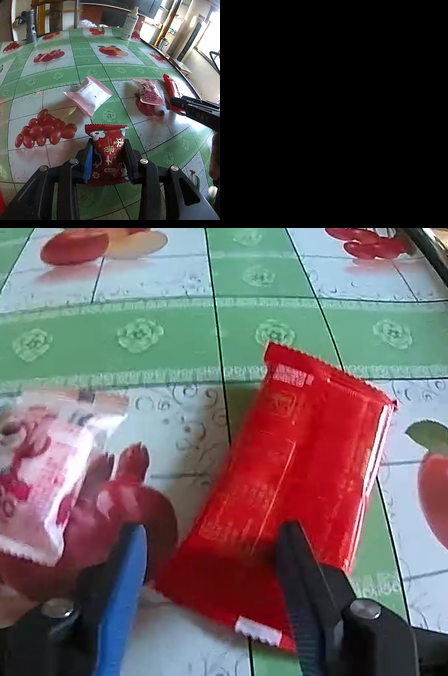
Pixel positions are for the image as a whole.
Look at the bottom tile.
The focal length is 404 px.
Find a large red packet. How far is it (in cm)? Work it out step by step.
Pixel: (292, 486)
Endpoints: (220, 469), (359, 535)
Size in pixels = sqrt((359 - 220)^2 + (535 - 469)^2) = 154 px
Physical size: about 5.3 cm
Depth = focal length * physical size / size in pixels = 404 * 5.3 / 154 = 13.9 cm
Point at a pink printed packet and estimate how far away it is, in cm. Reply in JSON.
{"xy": [36, 473], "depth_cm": 12.9}
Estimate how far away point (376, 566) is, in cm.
13.2
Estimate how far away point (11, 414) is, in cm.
14.5
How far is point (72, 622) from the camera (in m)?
0.072
